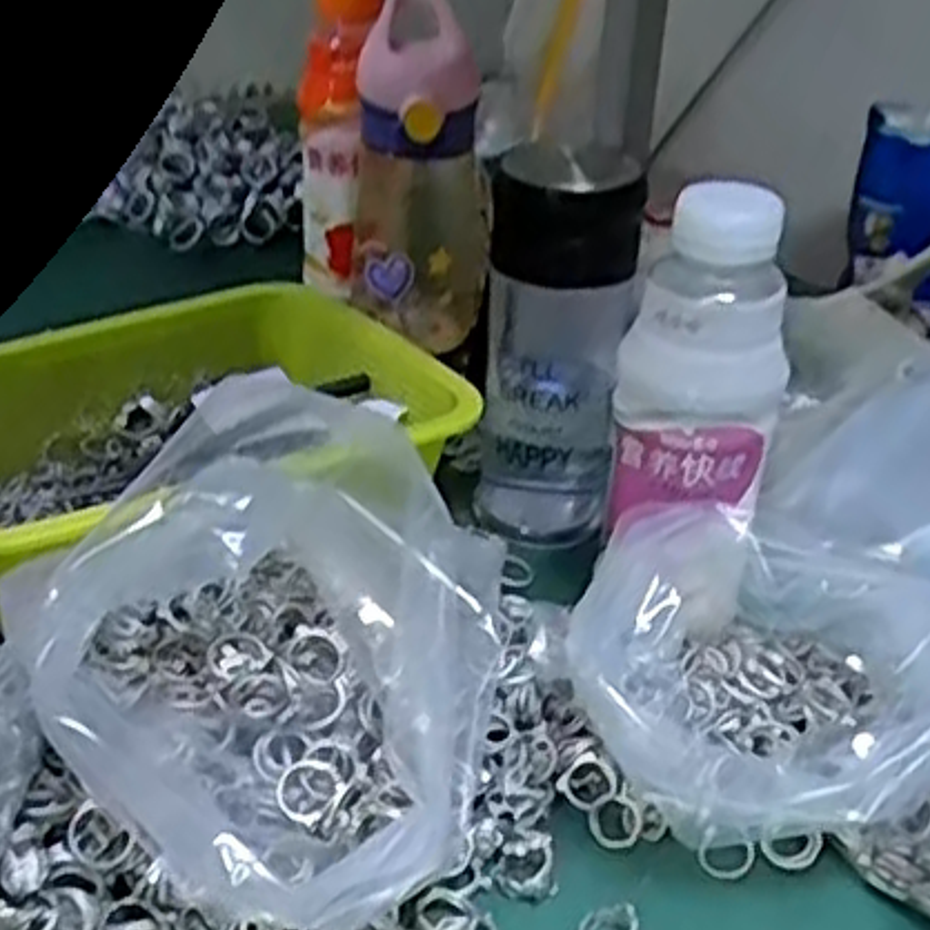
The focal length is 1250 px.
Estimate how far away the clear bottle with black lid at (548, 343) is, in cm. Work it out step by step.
Opposite edges: (568, 147), (545, 545)
Actual span ≈ 19.2 cm
Span in pixels = √((568 - 545)² + (545 - 147)²) = 399 px
Distance = focal length × actual span / span in pixels = 1250 × 19.2 / 399 = 60.2 cm
